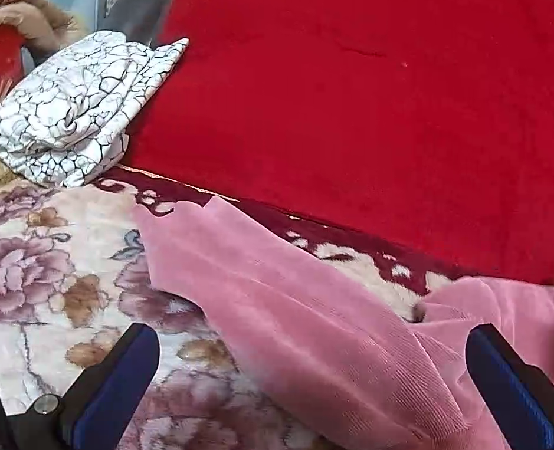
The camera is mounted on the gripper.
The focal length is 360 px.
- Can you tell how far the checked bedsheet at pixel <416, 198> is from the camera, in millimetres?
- I don't see a checked bedsheet.
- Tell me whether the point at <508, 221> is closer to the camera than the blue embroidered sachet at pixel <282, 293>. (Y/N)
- I'd need a view that shows the blue embroidered sachet, and this one doesn't.
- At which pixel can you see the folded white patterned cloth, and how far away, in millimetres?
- <82, 112>, 511 millimeters
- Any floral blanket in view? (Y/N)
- Y
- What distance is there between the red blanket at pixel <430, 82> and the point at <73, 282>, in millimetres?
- It's about 530 millimeters.
